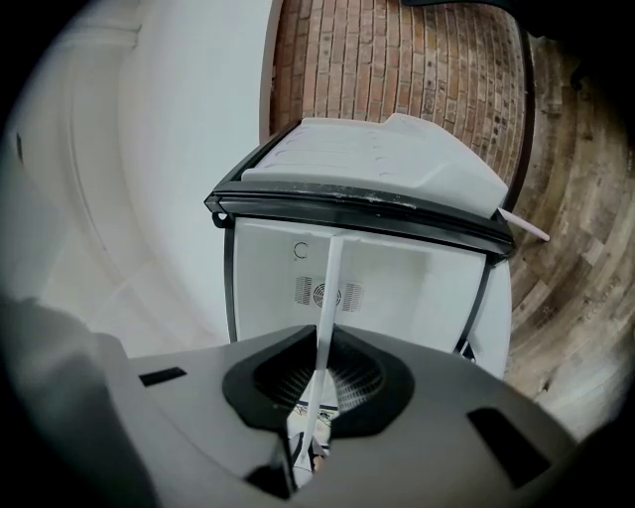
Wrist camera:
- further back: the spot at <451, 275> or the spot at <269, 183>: spot at <451, 275>
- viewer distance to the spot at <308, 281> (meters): 0.426
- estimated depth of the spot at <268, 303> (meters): 0.346
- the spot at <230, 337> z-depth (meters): 0.248
